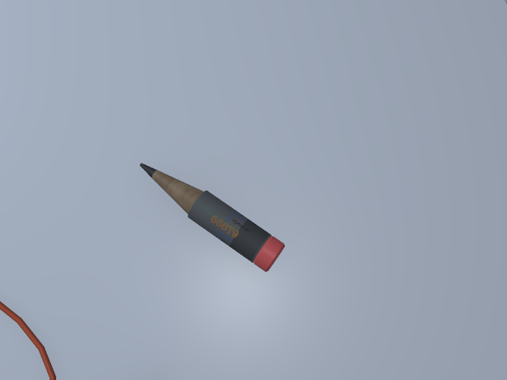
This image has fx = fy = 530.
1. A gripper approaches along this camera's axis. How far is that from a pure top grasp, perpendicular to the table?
13°
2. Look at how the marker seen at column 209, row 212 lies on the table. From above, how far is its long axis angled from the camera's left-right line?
35°
